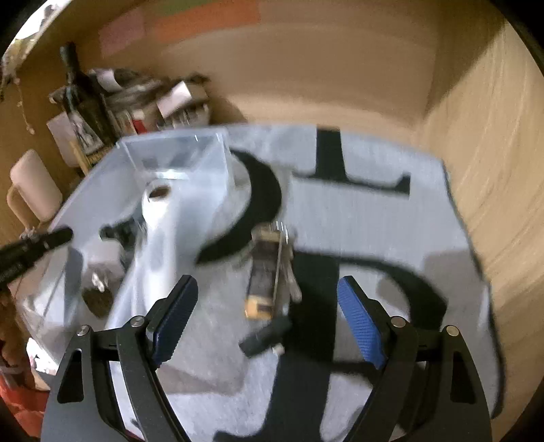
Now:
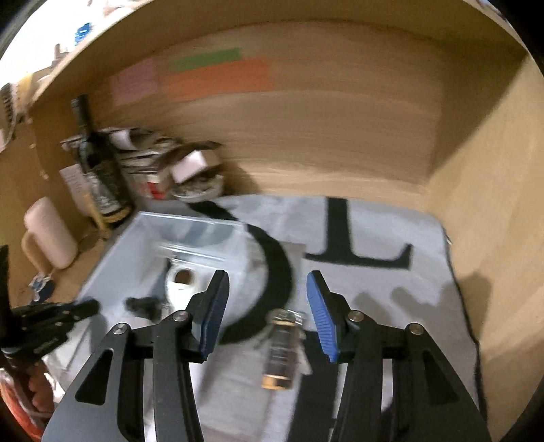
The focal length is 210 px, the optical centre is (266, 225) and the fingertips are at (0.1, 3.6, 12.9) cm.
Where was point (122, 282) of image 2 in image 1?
[99, 210]
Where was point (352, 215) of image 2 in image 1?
[345, 142]
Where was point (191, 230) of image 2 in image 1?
[172, 152]
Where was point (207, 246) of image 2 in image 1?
[188, 166]
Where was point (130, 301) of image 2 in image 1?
[105, 229]
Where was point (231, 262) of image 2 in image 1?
[213, 180]
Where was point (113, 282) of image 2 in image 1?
[88, 210]
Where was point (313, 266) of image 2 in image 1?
[303, 187]
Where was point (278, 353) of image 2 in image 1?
[262, 272]
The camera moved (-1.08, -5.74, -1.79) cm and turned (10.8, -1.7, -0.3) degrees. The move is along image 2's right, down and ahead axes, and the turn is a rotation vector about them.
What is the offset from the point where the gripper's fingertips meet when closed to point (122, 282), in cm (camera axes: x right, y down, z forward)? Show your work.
In image 1: (99, 210)
Lens distortion: too large to triangulate
Estimated depth: about 23.2 cm
Right of the camera: about -19.9 cm
Down from the camera: about 7.9 cm
Offset = (right, down, depth) - fingertips = (-19.9, 7.9, 23.2) - (0.1, 3.6, 12.9) = (-20.0, 4.3, 10.3) cm
Between the fingers? no
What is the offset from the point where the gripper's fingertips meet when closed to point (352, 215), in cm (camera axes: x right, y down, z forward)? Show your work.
In image 1: (345, 142)
Lens distortion: too large to triangulate
Estimated depth: about 34.1 cm
Right of the camera: about 14.8 cm
Down from the camera: about -1.7 cm
Offset = (right, down, depth) - fingertips = (14.8, -1.7, 34.1) - (0.1, 3.6, 12.9) = (14.7, -5.3, 21.2) cm
Between the fingers? no
